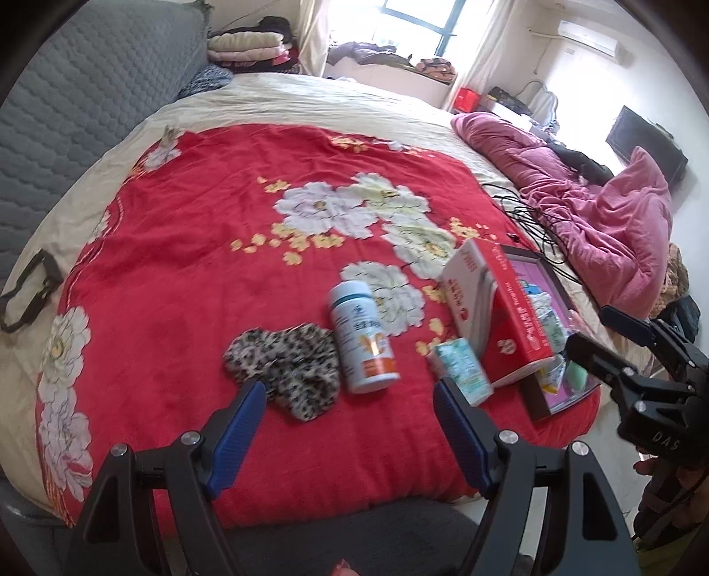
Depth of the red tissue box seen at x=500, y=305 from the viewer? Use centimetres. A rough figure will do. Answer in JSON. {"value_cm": 27}
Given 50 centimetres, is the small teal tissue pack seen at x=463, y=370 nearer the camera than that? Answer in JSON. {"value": true}
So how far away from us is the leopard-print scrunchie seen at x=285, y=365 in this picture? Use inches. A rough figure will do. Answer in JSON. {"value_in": 9}
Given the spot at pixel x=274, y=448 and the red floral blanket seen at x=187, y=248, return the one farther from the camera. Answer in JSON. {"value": "red floral blanket seen at x=187, y=248"}
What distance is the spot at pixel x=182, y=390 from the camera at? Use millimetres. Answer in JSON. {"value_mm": 210}
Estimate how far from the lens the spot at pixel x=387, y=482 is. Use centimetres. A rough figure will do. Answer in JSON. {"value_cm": 22}
